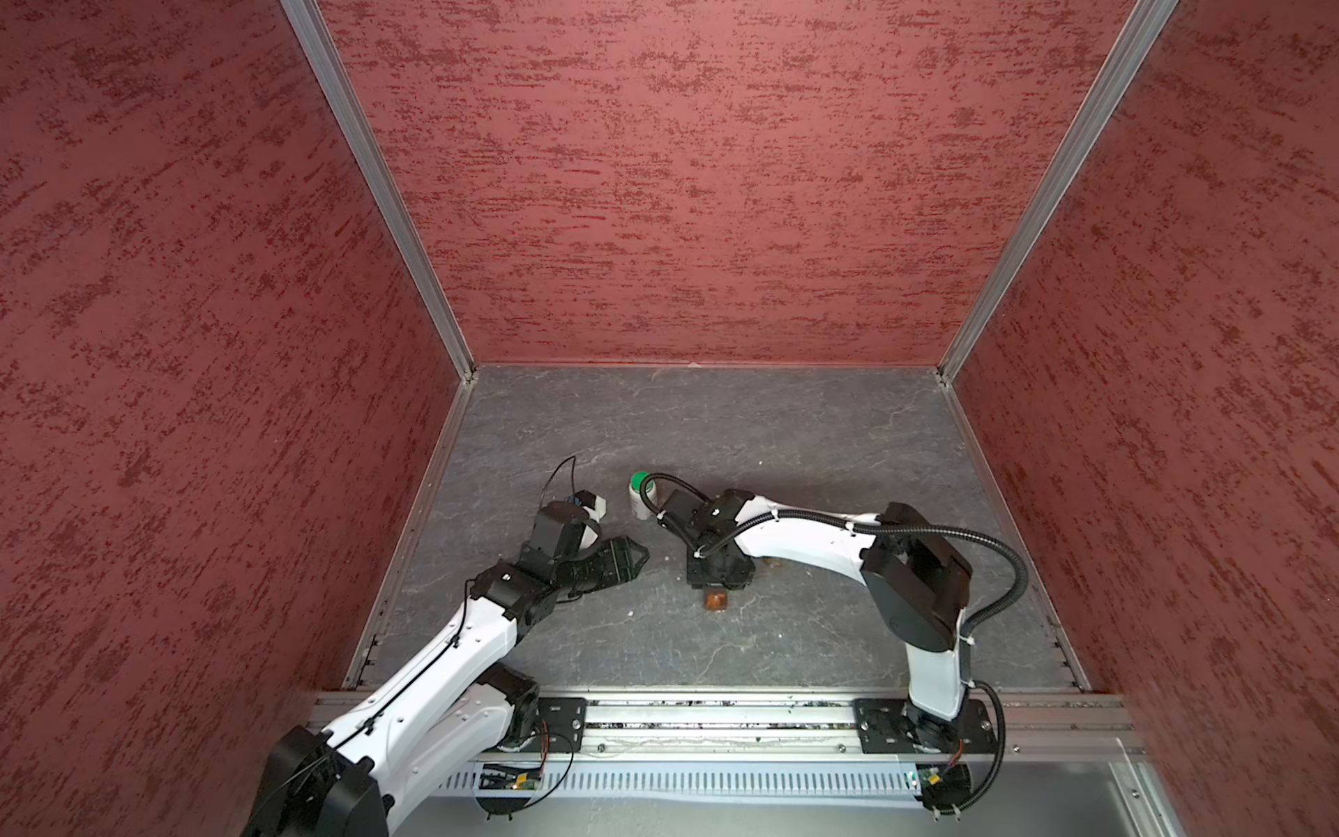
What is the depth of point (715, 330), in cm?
118.1
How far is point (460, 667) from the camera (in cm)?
50.1
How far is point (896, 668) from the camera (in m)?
0.82
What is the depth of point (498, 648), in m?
0.55
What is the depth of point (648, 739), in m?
0.75
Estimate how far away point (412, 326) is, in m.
1.05
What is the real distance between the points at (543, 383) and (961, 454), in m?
0.96
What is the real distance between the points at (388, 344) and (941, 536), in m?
0.97
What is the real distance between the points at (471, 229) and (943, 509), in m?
1.09
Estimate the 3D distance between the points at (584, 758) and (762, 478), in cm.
57.3
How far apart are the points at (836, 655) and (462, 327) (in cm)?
104.5
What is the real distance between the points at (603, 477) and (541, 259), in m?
0.47
